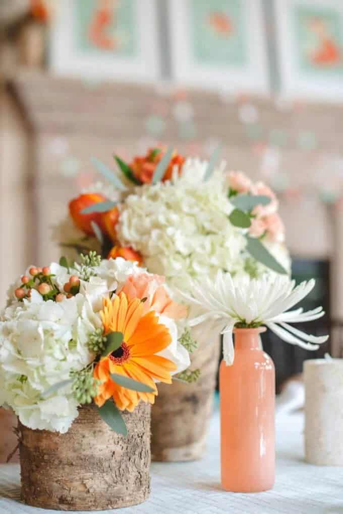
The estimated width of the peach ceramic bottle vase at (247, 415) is 6 centimetres.
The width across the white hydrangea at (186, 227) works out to 15 centimetres.
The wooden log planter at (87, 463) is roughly 13 centimetres across.
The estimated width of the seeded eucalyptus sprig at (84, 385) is 3 centimetres.
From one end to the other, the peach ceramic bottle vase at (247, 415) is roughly 17 centimetres.
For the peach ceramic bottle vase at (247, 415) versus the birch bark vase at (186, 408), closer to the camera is the peach ceramic bottle vase.
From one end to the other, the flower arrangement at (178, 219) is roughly 26 centimetres.
